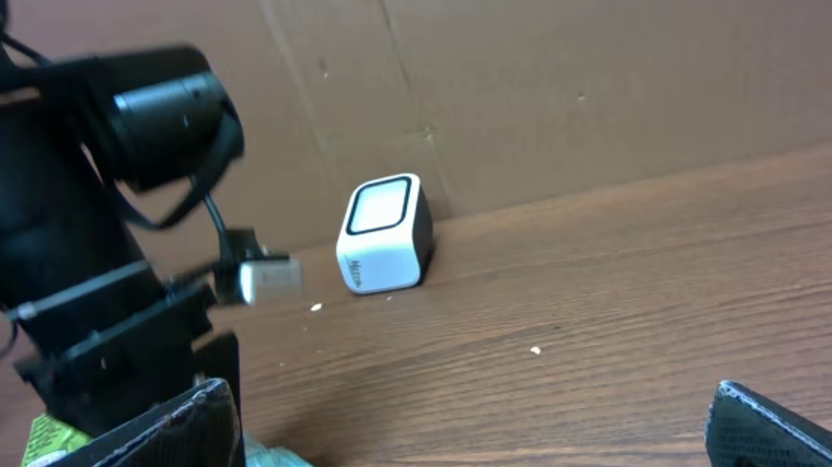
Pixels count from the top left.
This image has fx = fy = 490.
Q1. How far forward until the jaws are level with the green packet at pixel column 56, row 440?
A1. 0.20 m.

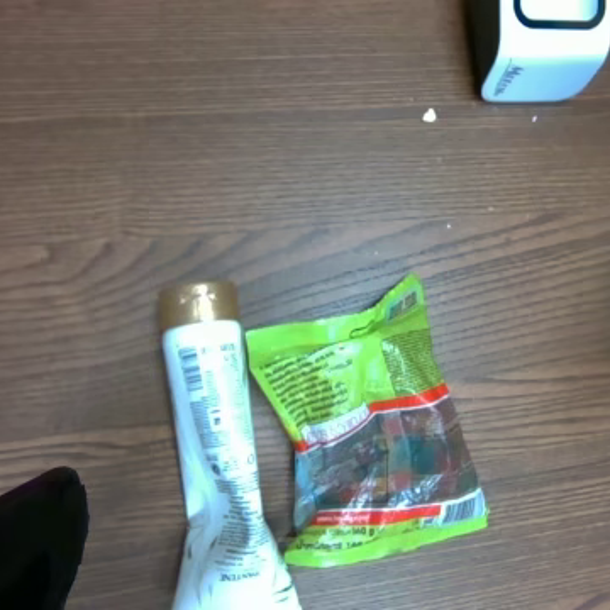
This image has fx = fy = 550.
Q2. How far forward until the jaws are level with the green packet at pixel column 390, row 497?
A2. 0.18 m.

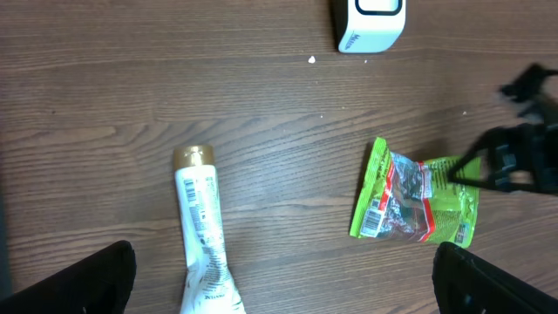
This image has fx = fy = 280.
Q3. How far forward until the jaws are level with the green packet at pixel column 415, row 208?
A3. 0.25 m.

